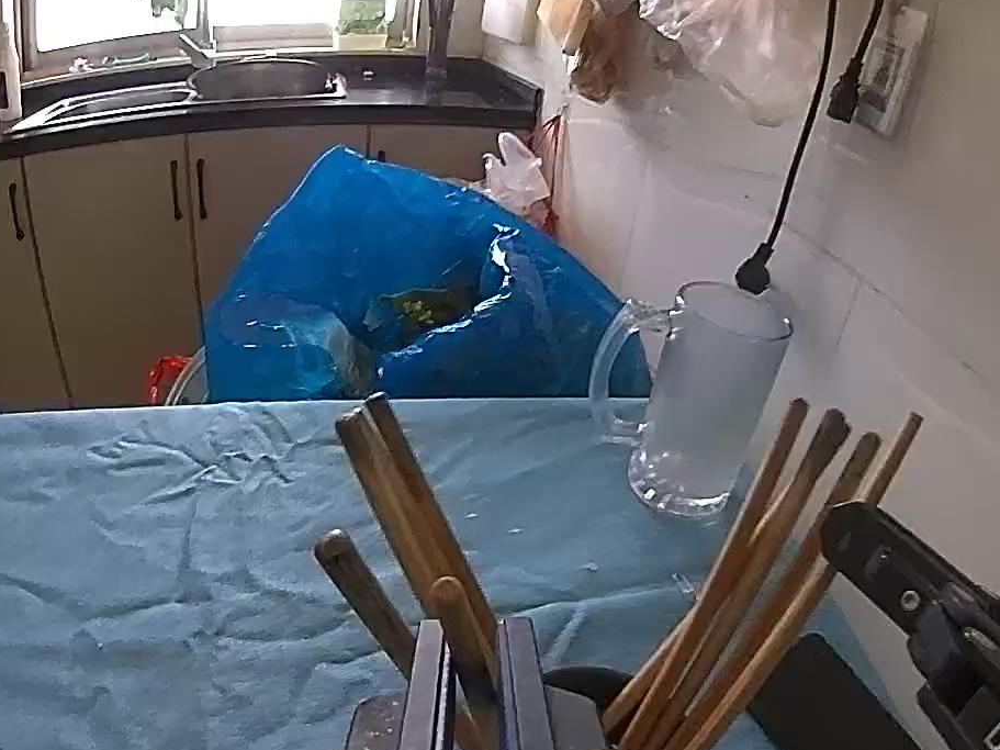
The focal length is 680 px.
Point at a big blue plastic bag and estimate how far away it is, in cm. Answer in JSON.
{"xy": [338, 297], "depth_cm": 72.2}
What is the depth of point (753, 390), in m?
0.405
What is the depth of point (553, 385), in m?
0.637
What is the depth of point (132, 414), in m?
0.479
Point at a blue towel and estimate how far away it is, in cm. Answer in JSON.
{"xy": [70, 619], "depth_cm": 33.1}
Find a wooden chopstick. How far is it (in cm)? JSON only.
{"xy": [704, 728], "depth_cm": 21.1}
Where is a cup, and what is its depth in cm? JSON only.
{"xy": [729, 336], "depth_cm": 38.1}
